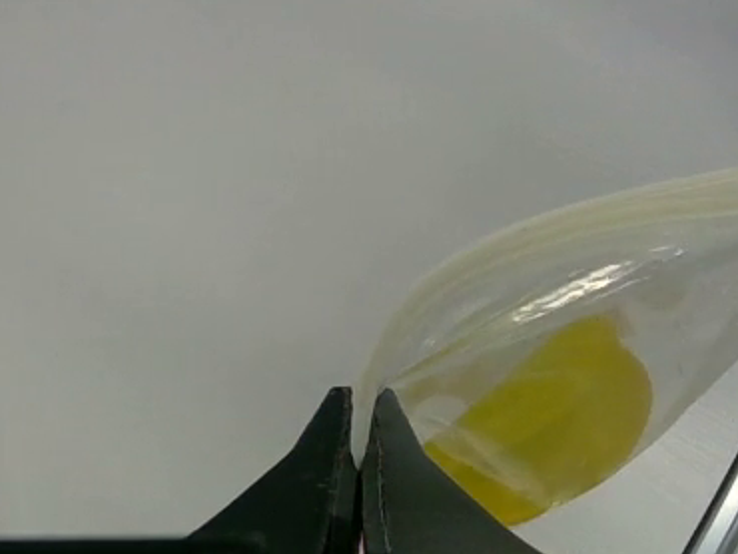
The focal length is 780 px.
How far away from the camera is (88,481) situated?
1.401 ft

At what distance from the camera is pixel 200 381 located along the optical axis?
1.461 feet

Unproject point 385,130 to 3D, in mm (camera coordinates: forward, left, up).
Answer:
(496, -10, 92)

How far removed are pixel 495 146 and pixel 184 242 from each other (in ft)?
0.661

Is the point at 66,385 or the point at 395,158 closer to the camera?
the point at 66,385

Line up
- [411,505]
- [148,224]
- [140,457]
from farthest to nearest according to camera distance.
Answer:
[148,224]
[140,457]
[411,505]

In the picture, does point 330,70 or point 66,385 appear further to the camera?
point 330,70

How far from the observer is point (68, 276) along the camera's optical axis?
466 millimetres

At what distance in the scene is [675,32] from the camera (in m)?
0.520

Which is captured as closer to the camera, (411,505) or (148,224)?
(411,505)

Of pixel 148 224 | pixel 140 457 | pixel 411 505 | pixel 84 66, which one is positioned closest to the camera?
pixel 411 505

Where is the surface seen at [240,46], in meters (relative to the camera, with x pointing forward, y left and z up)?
(0.516, 0.085, 0.151)

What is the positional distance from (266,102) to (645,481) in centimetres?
32.2

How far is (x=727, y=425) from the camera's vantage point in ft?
1.442

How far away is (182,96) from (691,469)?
0.381 meters

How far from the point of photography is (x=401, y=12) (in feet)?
1.720

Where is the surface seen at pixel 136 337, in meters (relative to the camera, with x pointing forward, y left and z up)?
(0.453, 0.136, -0.036)

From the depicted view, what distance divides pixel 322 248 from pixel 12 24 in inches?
10.49

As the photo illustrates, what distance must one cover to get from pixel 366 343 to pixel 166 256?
0.132 m

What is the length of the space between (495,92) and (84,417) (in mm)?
321

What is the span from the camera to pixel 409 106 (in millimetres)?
502

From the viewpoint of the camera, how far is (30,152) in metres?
0.492

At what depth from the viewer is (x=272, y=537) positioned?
0.260 ft
